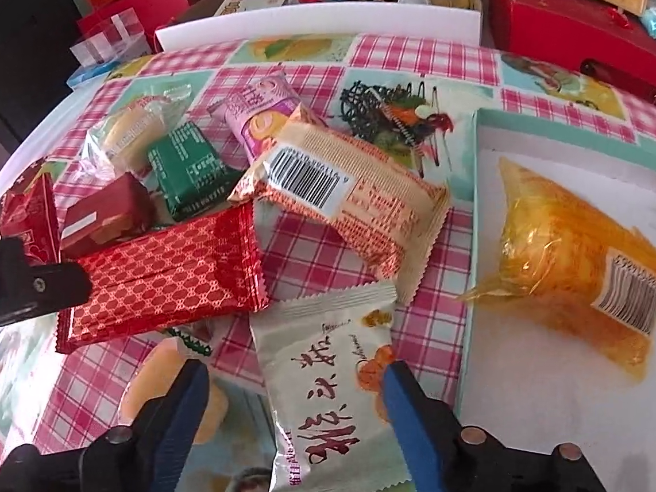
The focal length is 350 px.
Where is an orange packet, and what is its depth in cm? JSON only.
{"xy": [322, 174], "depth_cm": 15.2}
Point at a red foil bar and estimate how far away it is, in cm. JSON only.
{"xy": [195, 270], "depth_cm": 15.9}
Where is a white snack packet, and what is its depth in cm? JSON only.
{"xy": [325, 353], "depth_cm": 14.0}
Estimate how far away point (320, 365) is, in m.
0.138
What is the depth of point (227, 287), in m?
0.153
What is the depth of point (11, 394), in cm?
18.4
